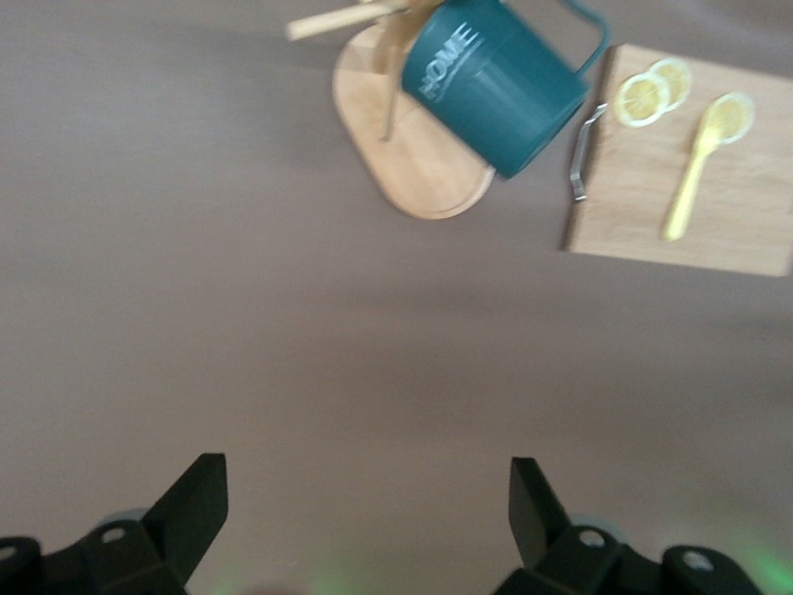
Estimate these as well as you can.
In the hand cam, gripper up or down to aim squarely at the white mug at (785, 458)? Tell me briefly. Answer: The camera can't see the white mug from here.
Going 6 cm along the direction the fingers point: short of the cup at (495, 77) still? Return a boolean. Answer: true
